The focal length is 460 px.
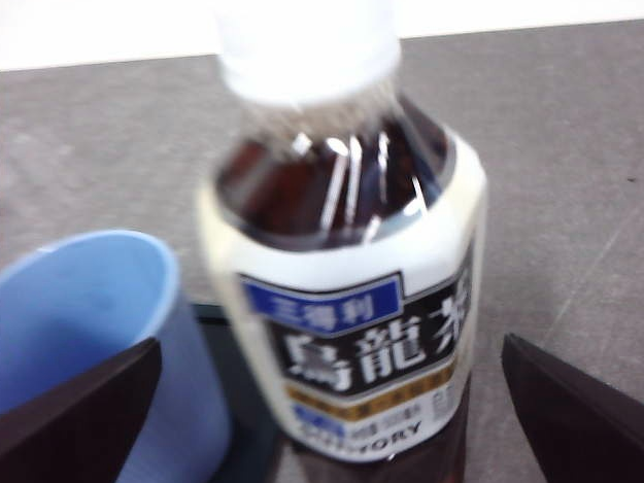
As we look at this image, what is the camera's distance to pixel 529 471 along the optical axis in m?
0.20

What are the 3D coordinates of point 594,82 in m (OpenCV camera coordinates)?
(0.247, -0.144, 0.418)

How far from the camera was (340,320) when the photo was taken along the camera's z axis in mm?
82

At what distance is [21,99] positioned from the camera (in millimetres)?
597

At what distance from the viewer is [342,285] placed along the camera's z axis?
7.7 centimetres

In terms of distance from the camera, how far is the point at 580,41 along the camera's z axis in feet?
1.58

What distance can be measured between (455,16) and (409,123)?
1.622 ft

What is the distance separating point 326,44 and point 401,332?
0.183 ft

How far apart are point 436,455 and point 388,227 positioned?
0.298 feet

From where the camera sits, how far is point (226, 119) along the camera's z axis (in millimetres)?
478

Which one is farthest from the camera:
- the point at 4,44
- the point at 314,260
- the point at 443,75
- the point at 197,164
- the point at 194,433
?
the point at 4,44

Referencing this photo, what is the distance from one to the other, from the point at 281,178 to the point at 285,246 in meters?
0.01

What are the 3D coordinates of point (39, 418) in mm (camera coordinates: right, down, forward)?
(-49, 31, 83)

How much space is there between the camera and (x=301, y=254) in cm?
7.6

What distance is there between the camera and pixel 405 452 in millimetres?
122

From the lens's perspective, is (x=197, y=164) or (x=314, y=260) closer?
(x=314, y=260)

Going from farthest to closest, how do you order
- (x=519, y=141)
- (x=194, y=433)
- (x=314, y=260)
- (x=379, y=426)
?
(x=519, y=141) → (x=194, y=433) → (x=379, y=426) → (x=314, y=260)

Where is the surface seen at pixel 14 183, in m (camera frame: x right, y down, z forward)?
(-0.291, -0.055, 0.448)

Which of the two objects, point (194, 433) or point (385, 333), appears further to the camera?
point (194, 433)

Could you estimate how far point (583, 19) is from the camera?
506mm

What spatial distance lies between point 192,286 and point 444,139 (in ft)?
0.74

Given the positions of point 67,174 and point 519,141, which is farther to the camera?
point 67,174

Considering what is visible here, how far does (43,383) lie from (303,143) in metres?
0.17
